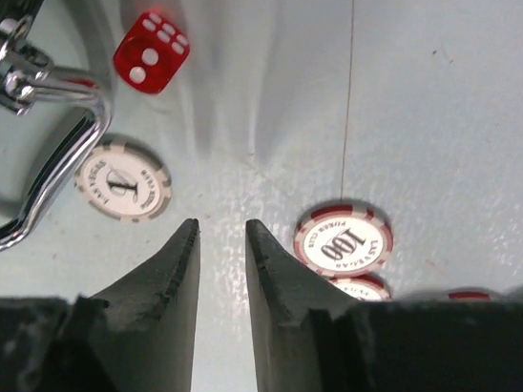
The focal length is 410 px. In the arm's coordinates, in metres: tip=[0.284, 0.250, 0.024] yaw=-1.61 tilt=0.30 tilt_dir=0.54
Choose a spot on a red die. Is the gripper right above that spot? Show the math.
Red die: pixel (150, 54)
Going straight down, the gripper lands at: (229, 194)
Offset right in the picture ~ -0.019 m
Offset up in the picture ~ 0.062 m
Picture right, in the arm's axes = (cos(yaw), sin(yaw)) = (cos(-1.61), sin(-1.61)) = (-0.039, -0.999)
Picture up, in the arm's axes = (-sin(yaw), cos(yaw)) = (0.999, -0.039)
Move = offset right * picture right + offset up * picture up = -0.019 * (-0.039, -0.999) + 0.062 * (0.999, -0.039) = (0.063, 0.017) m
Target = tip + move = (0.284, 0.250) + (0.063, 0.017) = (0.347, 0.267) m
Length of the move = sqrt(0.063**2 + 0.017**2) = 0.065 m
Lined up (within 0.02 m)? 0.065 >= 0.02, so no
